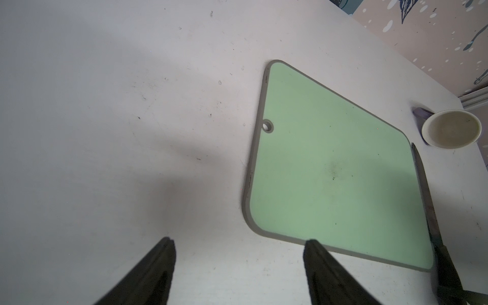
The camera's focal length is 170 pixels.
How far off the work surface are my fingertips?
74 millimetres
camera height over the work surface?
173 millimetres
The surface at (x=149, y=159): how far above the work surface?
0 millimetres
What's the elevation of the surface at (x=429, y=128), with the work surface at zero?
18 millimetres
